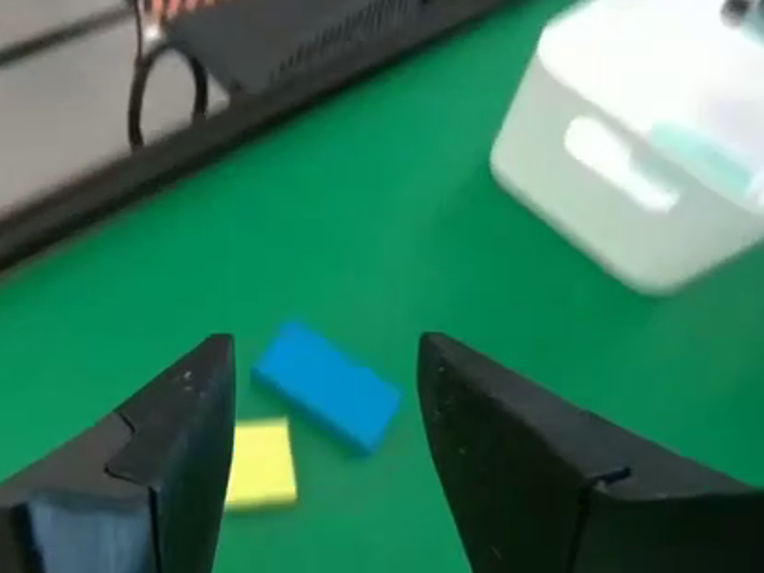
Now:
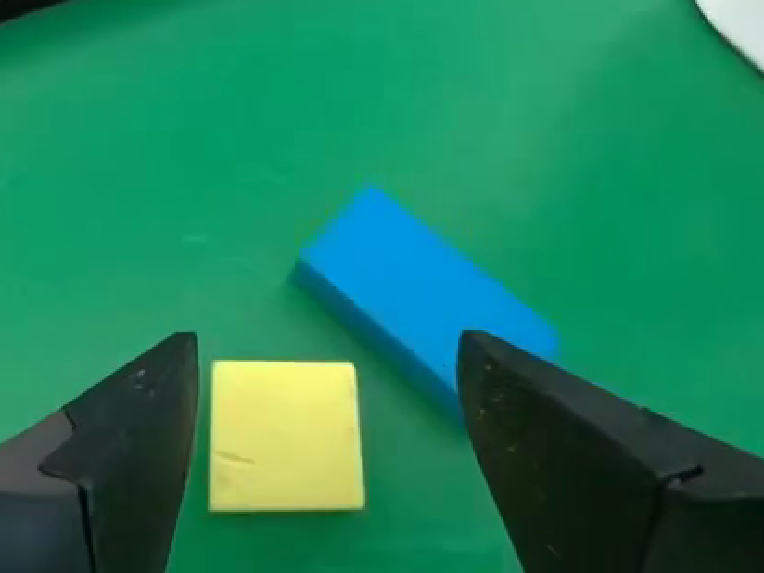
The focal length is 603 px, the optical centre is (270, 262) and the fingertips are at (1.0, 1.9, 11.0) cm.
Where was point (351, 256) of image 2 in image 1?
[283, 364]
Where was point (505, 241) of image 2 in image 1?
[380, 343]
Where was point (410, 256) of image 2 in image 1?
[317, 361]
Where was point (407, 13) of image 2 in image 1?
[313, 200]
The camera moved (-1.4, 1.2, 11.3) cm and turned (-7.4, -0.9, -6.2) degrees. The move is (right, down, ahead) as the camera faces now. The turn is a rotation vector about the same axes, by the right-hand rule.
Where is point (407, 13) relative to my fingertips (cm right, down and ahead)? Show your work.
Match in image 1: (313, 200)
Lens distortion: small
With the camera's turn undone = (313, 200) rotated by (7.4, 0.9, 6.2) degrees = (334, 126)
Disparity in y = 126 - 13 = 113 px
Pixels from centre = 126 - 262 = -136 px
Depth = (focal length * move down - pixels from centre * move ahead) / disparity = (603 * 1.2 - (-136) * 11.3) / 113 = (723.6 - (-1536.8)) / 113 = 2260.4 / 113 = 20.0 cm
Right of the camera = (x - centre x) * depth / focal length = (407 - 270) * 20.0 / 603 = 4.5 cm
Down from the camera = (y - centre y) * depth / focal length = (13 - 262) * 20.0 / 603 = -8.3 cm
From the fingertips = (right, down, depth) - fingertips = (4.5, -8.3, 20.0) - (1.0, 1.9, 11.0) = (3.5, -10.2, 9.0) cm
Between the fingers? no
